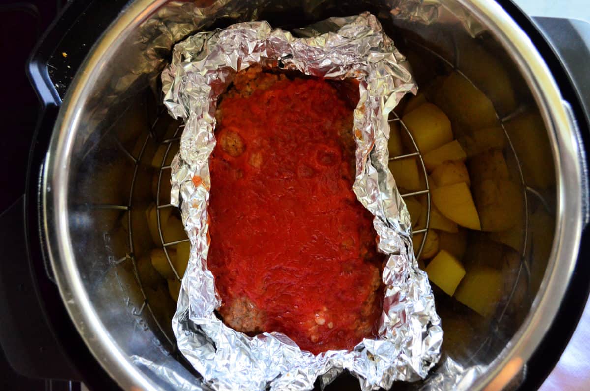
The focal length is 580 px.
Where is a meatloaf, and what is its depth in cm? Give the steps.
Location: (290, 214)
Opposite edges: (269, 72), (311, 350)
Size in the image = sqrt((311 - 269)^2 + (350 - 72)^2) = 281 px
Actual size ≈ 13.0 cm
Distance = focal length * actual size / size in the image = 580 * 13.0 / 281 = 26.8 cm
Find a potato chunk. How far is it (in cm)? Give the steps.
Location: (465, 105)
Opposite edges: (441, 84), (490, 127)
Size in the image = sqrt((490 - 441)^2 + (127 - 84)^2) = 65 px
Actual size ≈ 3.1 cm
Distance = focal length * actual size / size in the image = 580 * 3.1 / 65 = 27.7 cm
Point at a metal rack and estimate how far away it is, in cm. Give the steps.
Location: (396, 158)
Opposite edges: (130, 205), (537, 193)
Size in the image = sqrt((537 - 130)^2 + (205 - 193)^2) = 407 px
Actual size ≈ 20.6 cm
Distance = focal length * actual size / size in the image = 580 * 20.6 / 407 = 29.4 cm
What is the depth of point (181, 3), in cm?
24.5
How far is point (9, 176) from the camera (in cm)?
28.8
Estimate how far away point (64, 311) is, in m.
0.240
